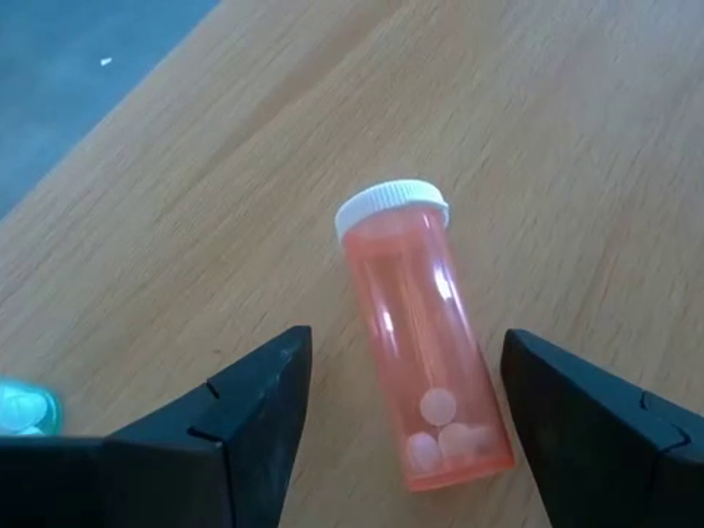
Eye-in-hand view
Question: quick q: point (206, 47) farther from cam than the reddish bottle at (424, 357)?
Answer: Yes

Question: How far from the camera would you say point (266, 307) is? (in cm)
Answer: 12.8 cm

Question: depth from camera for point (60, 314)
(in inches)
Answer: 5.4 in

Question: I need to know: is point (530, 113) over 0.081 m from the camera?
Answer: Yes

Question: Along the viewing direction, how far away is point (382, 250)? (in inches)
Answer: 4.6 in

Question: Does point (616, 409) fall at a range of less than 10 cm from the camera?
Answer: Yes

